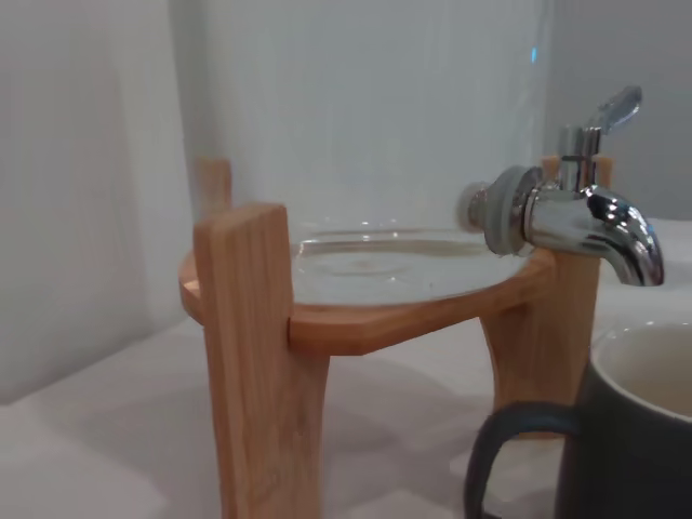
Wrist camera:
Question: How far does the camera sit from the stand seen at column 261, row 345 in mm? Return JSON.
Answer: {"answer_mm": 212}

Question: Does point column 57, row 188 or point column 208, row 143 sit farther from the camera? Return JSON.
Answer: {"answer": "point column 57, row 188"}

Question: which one closer to camera, point column 449, row 311 or point column 407, row 456? Return JSON.
Answer: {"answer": "point column 449, row 311"}

Question: Give the depth of the faucet seen at column 590, row 221 relative to the camera. [mm] Return JSON.
Answer: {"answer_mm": 217}

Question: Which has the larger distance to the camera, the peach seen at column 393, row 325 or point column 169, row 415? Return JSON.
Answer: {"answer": null}

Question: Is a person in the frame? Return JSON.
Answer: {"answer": false}

